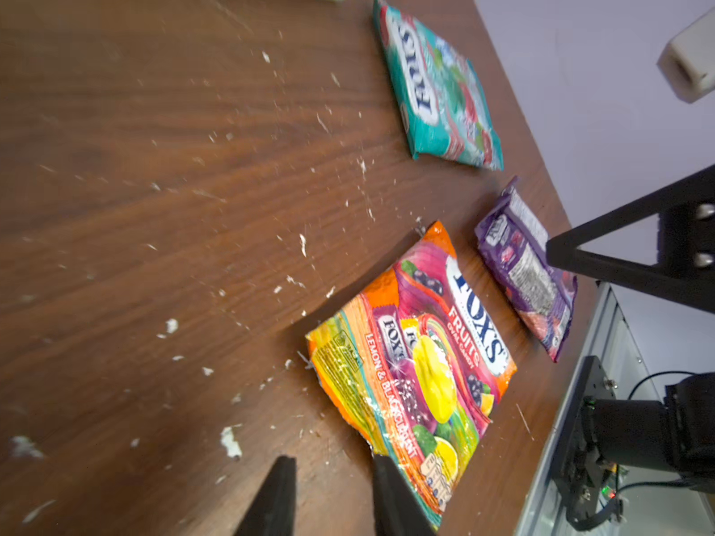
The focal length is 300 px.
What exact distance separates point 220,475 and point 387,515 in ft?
0.306

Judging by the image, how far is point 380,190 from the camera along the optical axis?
0.244 meters

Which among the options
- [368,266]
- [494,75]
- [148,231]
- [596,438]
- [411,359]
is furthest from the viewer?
[494,75]

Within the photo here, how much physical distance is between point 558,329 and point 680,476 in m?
0.155

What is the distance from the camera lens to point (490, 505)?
0.749 ft

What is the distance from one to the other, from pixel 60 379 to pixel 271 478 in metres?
0.090

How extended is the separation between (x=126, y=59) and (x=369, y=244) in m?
0.167

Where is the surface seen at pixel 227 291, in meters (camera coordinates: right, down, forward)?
(-0.066, 0.012, 0.146)

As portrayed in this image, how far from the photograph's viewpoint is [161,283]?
0.420ft

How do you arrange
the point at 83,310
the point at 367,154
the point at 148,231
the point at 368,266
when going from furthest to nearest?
the point at 367,154 → the point at 368,266 → the point at 148,231 → the point at 83,310

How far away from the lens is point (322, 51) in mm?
243

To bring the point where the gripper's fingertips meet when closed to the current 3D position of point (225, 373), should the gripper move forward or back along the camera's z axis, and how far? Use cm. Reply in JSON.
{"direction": "forward", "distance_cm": 4.3}

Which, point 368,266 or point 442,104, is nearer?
point 368,266

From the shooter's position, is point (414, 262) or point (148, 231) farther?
point (414, 262)

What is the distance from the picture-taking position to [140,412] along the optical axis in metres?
0.111

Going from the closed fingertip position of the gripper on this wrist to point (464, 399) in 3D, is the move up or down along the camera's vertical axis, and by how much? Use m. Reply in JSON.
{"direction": "down", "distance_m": 0.029}

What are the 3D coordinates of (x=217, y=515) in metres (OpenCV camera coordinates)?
(-0.060, 0.098, 0.117)

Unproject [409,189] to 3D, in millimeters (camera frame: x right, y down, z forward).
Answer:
(43, -63, 270)

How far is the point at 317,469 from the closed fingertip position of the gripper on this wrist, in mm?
74

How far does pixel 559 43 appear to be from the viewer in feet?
1.632

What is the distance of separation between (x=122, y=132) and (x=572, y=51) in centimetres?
60.2

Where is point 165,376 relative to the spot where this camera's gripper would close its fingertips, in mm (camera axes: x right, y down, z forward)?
(-74, -12, 28)

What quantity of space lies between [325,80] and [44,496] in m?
0.267

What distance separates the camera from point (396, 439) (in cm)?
16.7

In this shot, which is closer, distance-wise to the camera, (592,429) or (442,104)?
(442,104)

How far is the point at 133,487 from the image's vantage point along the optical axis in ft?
0.338

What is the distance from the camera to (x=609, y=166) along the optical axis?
507mm
